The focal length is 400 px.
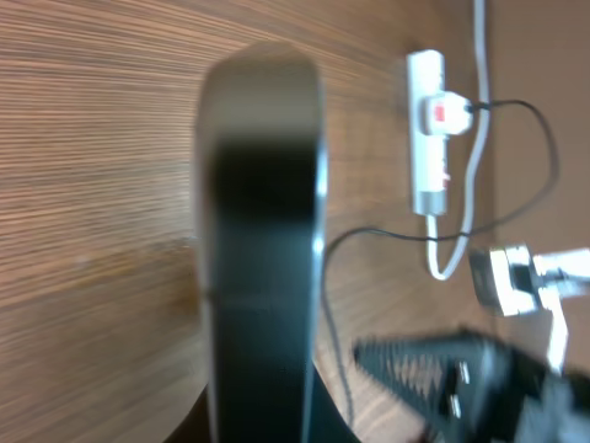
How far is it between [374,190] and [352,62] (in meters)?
0.133

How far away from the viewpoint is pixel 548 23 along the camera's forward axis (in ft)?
2.481

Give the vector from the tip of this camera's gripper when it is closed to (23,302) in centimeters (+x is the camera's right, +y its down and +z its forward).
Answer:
(-11.9, 0.4, 8.2)

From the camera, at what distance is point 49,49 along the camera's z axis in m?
0.183

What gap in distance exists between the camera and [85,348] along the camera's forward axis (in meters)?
0.200

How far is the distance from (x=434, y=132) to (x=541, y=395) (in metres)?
0.340

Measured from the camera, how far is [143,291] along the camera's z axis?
225 mm

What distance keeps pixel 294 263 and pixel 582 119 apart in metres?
0.884

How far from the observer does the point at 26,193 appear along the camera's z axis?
177 millimetres

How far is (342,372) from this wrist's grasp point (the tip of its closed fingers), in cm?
32.8

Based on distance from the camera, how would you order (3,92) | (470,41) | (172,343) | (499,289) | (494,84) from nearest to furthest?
(3,92) < (172,343) < (499,289) < (470,41) < (494,84)

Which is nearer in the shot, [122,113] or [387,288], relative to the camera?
[122,113]

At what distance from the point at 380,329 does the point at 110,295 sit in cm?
32.7

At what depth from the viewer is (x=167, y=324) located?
0.238 metres

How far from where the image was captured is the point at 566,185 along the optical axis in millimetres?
776

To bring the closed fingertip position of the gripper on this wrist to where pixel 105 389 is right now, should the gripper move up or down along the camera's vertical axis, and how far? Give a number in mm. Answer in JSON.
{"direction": "down", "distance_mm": 57}

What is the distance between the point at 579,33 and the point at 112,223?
33.78 inches

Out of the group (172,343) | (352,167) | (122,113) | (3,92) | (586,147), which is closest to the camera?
(3,92)

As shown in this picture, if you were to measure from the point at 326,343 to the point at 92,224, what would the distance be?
24.6 cm

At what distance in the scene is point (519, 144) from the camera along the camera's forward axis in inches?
32.08

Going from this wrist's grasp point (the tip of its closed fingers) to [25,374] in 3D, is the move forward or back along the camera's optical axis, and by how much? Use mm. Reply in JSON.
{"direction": "forward", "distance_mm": 83}

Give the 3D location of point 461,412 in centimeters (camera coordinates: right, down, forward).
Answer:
(9.8, 11.4, 24.2)

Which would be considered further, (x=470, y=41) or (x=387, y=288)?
(x=470, y=41)

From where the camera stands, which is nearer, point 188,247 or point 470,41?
point 188,247

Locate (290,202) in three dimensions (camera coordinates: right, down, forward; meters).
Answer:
(-0.001, -0.002, 0.048)

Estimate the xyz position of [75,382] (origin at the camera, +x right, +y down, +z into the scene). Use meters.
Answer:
(-0.113, 0.083, 0.196)

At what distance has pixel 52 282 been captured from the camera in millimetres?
186
